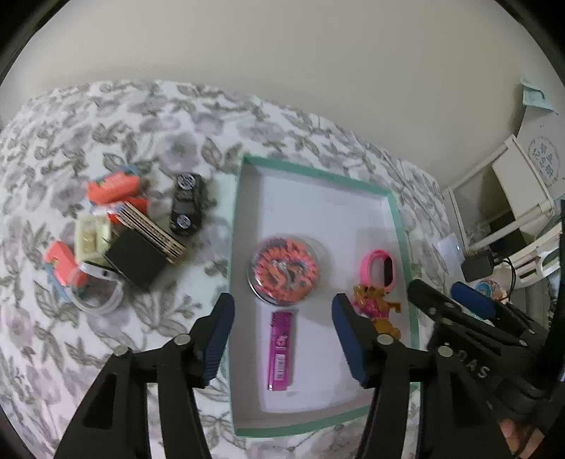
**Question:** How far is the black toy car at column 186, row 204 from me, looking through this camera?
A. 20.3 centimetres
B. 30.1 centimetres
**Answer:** A

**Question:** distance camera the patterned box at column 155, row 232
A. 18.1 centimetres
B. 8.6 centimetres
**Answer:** A

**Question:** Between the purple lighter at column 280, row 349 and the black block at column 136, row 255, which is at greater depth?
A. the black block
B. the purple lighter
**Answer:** B

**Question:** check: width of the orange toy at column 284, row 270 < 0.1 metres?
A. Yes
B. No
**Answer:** A

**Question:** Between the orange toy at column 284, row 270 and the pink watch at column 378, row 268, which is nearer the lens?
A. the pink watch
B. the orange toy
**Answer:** B

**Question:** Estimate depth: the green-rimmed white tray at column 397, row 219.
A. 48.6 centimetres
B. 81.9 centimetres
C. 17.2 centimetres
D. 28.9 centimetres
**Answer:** D

